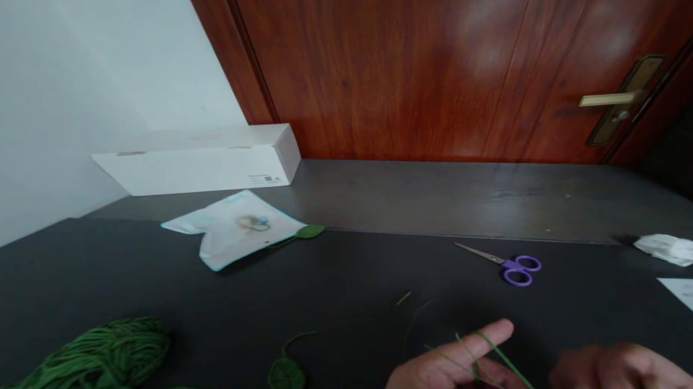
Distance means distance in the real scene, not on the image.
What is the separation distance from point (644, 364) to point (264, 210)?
505 mm

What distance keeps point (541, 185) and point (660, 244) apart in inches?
10.35

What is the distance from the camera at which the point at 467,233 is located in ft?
1.203

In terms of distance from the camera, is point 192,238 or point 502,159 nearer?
point 192,238

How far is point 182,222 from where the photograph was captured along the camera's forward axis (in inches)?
16.58

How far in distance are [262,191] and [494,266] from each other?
0.539 meters

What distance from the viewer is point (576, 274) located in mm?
258

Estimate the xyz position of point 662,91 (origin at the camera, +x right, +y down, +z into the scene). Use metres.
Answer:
(0.681, -0.300, 0.447)

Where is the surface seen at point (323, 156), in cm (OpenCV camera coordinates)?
(-6.4, -15.6, 80.7)

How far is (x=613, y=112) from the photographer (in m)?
0.499

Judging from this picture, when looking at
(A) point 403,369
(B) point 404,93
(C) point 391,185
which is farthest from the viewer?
(B) point 404,93

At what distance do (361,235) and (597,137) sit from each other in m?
0.688

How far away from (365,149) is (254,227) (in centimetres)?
45.2

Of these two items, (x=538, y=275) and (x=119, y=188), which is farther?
(x=119, y=188)

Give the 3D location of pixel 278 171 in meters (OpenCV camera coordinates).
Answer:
(-0.145, -0.065, 0.585)

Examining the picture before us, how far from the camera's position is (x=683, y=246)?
0.246 m

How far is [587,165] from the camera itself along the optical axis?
1.924 ft

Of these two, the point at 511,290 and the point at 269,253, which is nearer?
the point at 511,290

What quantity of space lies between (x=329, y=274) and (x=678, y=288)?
1.457ft

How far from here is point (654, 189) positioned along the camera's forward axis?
0.431m

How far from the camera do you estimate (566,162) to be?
0.608 metres

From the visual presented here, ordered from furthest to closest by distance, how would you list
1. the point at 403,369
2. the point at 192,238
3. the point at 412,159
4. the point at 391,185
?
the point at 412,159 → the point at 391,185 → the point at 192,238 → the point at 403,369

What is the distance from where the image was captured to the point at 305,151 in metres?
0.828
